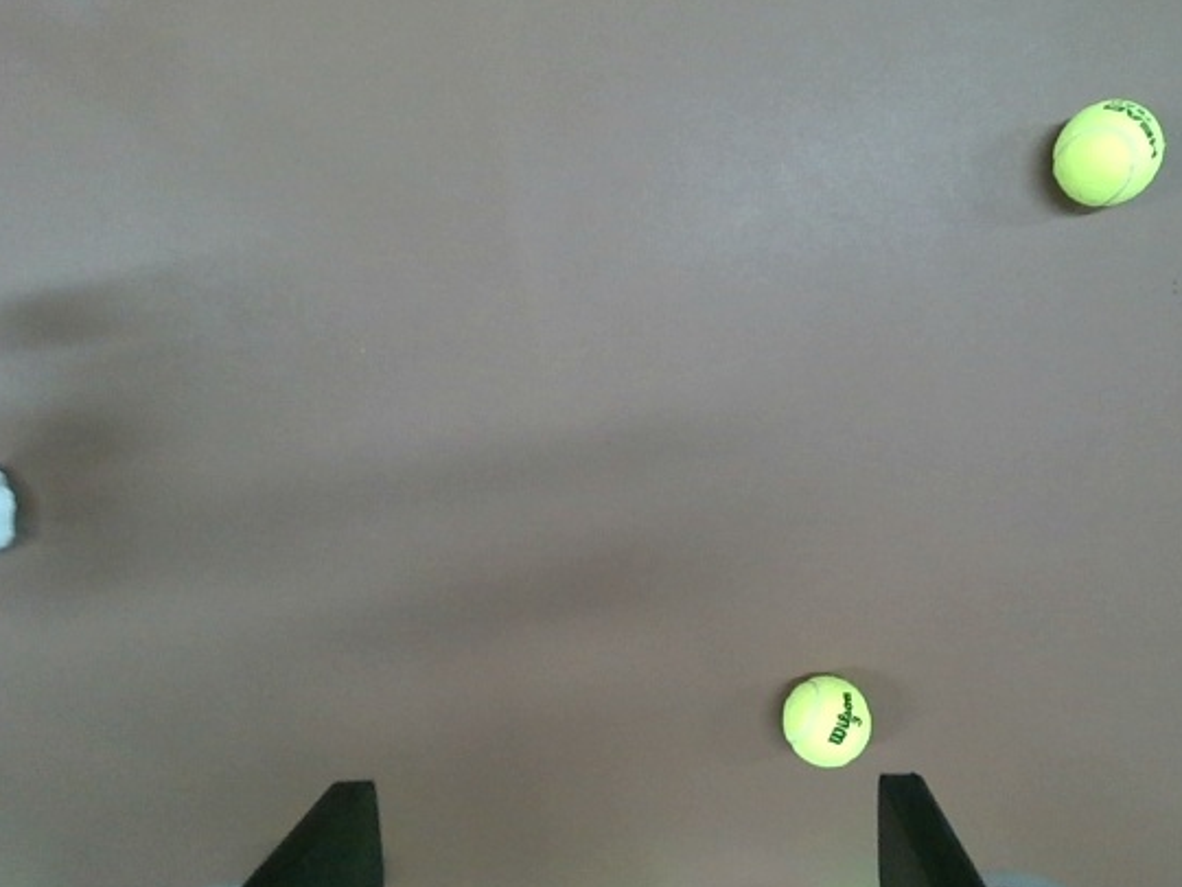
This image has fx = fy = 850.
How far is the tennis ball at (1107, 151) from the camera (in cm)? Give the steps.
True span ≈ 6.6 cm
Edges: (1073, 117), (1144, 188)
Span in pixels = √((1144 - 1073)² + (188 - 117)²) = 100 px
Depth = focal length × true span / span in pixels = 850 × 6.6 / 100 = 56.1 cm
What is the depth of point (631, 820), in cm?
73.0
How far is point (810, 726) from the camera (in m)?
0.643
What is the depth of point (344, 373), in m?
0.650
